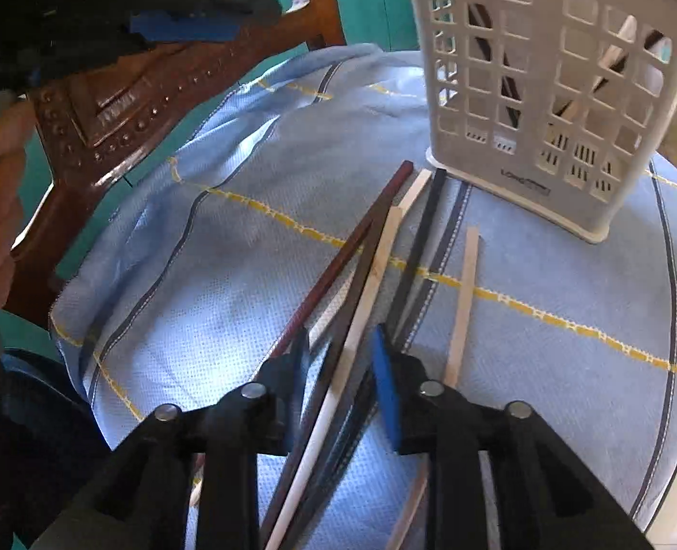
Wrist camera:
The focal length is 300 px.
[INFO] real distance the white perforated plastic utensil basket at pixel x=553, y=92 to the spot at x=310, y=413: 18.2 centimetres
[INFO] blue checked cloth pixel: x=203, y=261
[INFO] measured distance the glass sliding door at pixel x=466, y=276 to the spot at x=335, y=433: no glass sliding door in this image
